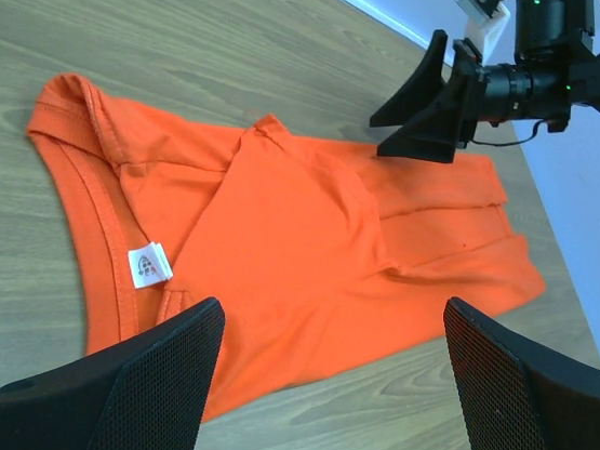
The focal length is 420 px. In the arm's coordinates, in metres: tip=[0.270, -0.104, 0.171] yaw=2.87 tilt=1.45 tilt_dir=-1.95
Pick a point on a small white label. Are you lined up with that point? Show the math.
Small white label: at (149, 267)
Spot straight below the gripper: (166, 384)
Gap right in the image ≈ -0.029 m
Gap up in the image ≈ 0.067 m
Image right, in the arm's axes = (cos(yaw), sin(yaw)) = (cos(2.87), sin(2.87)) = (-0.963, 0.268)
Image up, in the arm's axes = (-sin(yaw), cos(yaw)) = (-0.268, -0.963)
Move = gap right × image right + gap up × image up = -0.029 × (-0.963, 0.268) + 0.067 × (-0.268, -0.963) = (0.010, -0.072) m
Target = tip + move = (0.270, -0.104) + (0.010, -0.072) = (0.280, -0.176) m
Length of the move = √(0.010² + (-0.072)²) = 0.073 m
Lined up (within 0.02 m)? 0.073 ≥ 0.02, so no
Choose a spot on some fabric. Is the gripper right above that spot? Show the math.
Fabric: at (332, 249)
Spot straight below the gripper: (166, 384)
Gap right in the image ≈ 0.120 m
Gap up in the image ≈ 0.138 m
Image right, in the arm's axes = (cos(yaw), sin(yaw)) = (cos(2.87), sin(2.87)) = (-0.963, 0.268)
Image up, in the arm's axes = (-sin(yaw), cos(yaw)) = (-0.268, -0.963)
Move = gap right × image right + gap up × image up = 0.120 × (-0.963, 0.268) + 0.138 × (-0.268, -0.963) = (-0.153, -0.101) m
Target = tip + move = (0.270, -0.104) + (-0.153, -0.101) = (0.117, -0.205) m
Length of the move = √((-0.153)² + (-0.101)²) = 0.183 m
Lined up (within 0.02 m)? 0.183 ≥ 0.02, so no
